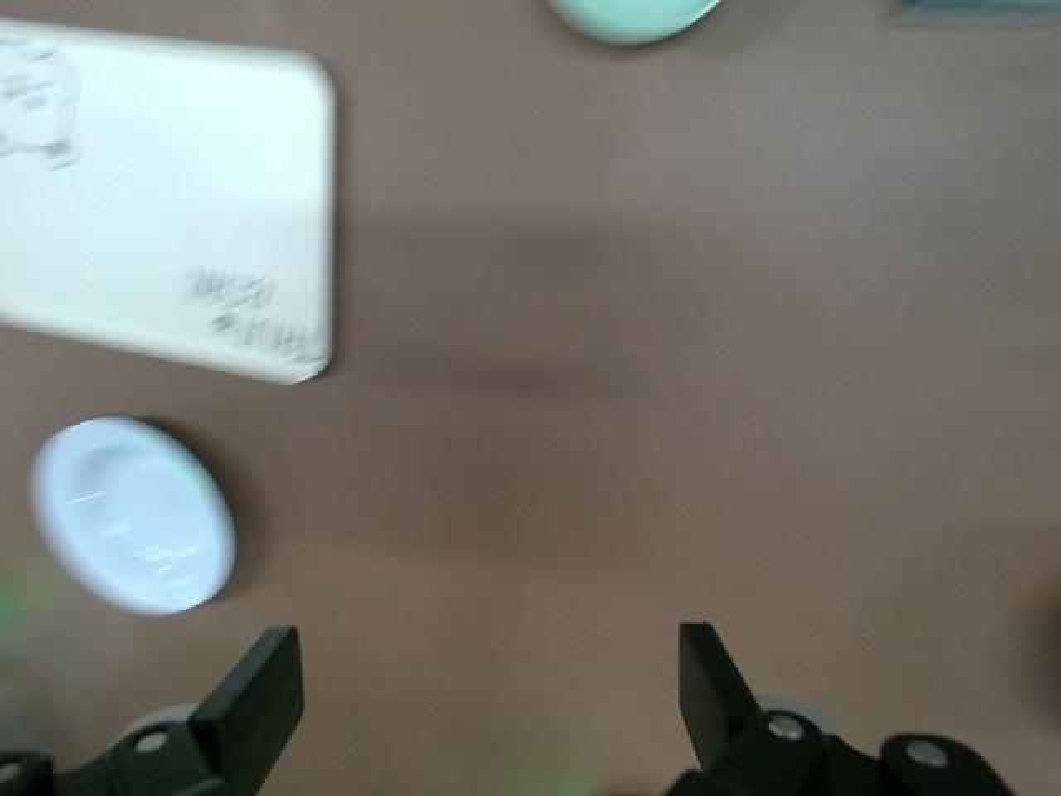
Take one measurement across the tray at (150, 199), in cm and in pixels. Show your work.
Real span ≈ 27.8 cm
Edges: (145, 353), (182, 42)
Span in the image = sqrt((182 - 145)^2 + (353 - 42)^2) = 313 px
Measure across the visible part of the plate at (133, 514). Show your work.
Real span ≈ 22.9 cm
Edges: (54, 436), (214, 596)
Span in the image = sqrt((214 - 54)^2 + (596 - 436)^2) = 226 px
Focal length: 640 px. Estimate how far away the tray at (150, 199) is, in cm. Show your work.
Depth = focal length * real span / span in the image = 640 * 27.8 / 313 = 56.8 cm
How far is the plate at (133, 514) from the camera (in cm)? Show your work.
Depth = focal length * real span / span in the image = 640 * 22.9 / 226 = 64.8 cm
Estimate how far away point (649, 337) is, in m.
0.50
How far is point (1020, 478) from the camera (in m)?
0.47
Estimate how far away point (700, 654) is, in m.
0.13
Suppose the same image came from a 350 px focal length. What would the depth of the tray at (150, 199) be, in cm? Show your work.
Depth = focal length * real span / span in the image = 350 * 27.8 / 313 = 31.1 cm
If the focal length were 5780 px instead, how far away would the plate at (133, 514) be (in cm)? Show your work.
Depth = focal length * real span / span in the image = 5780 * 22.9 / 226 = 585.7 cm
